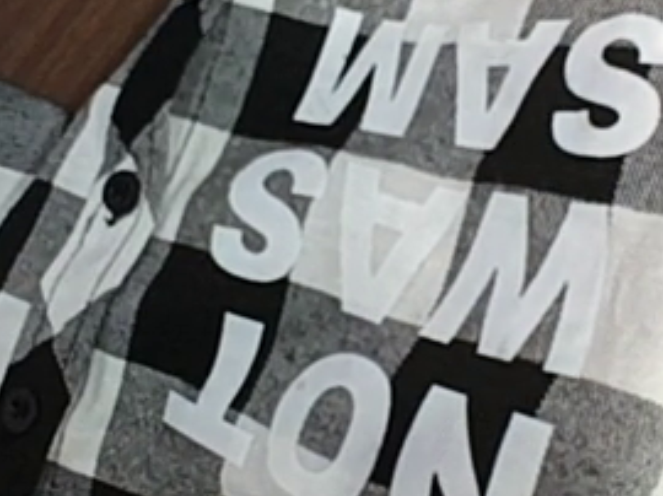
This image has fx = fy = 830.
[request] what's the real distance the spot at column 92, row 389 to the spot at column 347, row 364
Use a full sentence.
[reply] The segment joining the spot at column 92, row 389 and the spot at column 347, row 364 has a length of 71mm.
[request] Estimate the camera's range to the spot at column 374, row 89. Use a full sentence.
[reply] The distance from the camera to the spot at column 374, row 89 is 215mm.
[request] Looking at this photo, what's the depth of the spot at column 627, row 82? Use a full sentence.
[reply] Relative to the camera, the spot at column 627, row 82 sits at a depth of 170mm.
